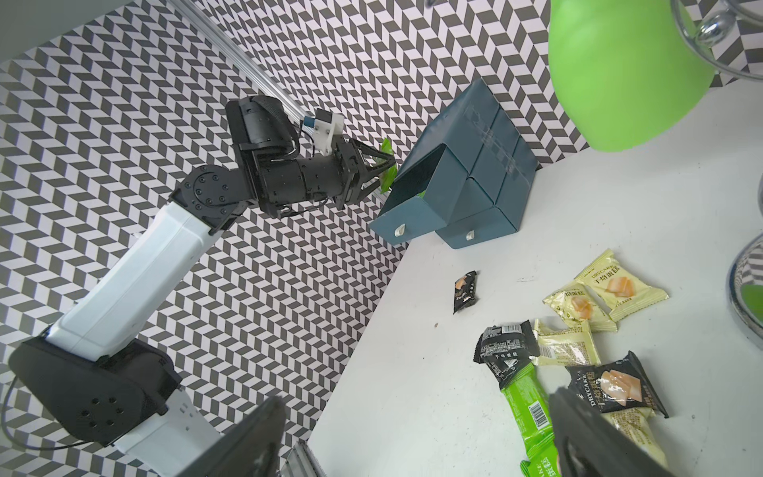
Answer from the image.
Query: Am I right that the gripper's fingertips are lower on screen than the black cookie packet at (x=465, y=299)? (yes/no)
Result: Yes.
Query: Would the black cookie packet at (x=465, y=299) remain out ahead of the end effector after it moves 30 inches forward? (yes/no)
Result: No.
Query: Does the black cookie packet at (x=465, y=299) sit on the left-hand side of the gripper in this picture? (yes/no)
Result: No.
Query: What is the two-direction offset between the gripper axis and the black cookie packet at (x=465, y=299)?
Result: Right by 4.6 inches, then down by 8.4 inches.
